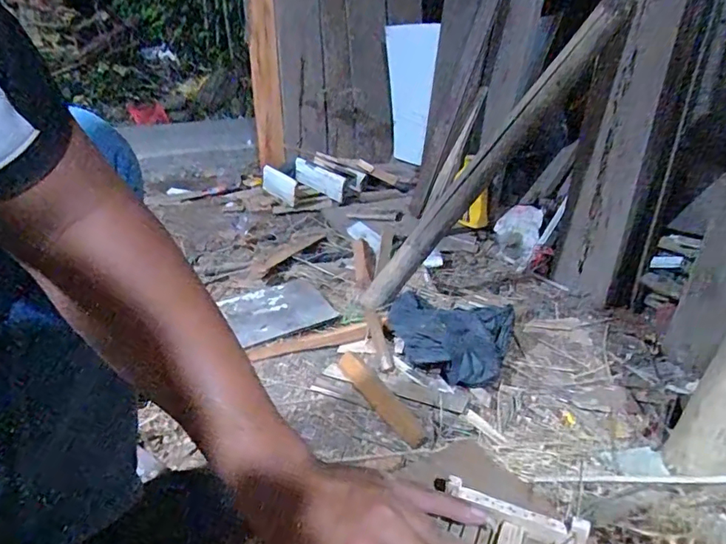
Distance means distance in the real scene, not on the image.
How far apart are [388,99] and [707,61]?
123.8 cm

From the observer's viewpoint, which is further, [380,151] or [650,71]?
[380,151]

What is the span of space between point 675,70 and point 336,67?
127.3 centimetres

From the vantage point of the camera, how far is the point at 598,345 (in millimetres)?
959

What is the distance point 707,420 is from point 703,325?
377 millimetres

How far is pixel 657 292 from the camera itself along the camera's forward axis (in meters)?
1.06

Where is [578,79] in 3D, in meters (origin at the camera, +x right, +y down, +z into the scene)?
(0.511, -0.457, 1.205)

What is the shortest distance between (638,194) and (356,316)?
0.68 meters

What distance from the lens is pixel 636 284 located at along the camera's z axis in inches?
43.42

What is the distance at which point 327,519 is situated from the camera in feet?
1.03

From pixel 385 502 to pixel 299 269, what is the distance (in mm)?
985

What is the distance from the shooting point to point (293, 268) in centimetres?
128.8

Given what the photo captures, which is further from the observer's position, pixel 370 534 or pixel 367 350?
pixel 367 350

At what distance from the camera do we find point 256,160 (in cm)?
247.4

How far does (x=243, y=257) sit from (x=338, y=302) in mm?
402

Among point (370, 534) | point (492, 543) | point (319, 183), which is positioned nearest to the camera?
point (370, 534)

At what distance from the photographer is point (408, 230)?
57.20 inches

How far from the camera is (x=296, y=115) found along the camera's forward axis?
215.8 cm

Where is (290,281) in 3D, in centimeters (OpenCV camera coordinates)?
(-17.7, 2.4, 123.6)

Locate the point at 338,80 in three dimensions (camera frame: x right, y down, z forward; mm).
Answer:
(-96, -760, 2020)

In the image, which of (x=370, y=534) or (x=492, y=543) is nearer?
(x=370, y=534)

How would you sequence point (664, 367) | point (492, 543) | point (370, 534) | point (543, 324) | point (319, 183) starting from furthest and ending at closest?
point (319, 183)
point (543, 324)
point (664, 367)
point (492, 543)
point (370, 534)

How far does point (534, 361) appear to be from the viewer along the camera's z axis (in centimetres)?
91.1
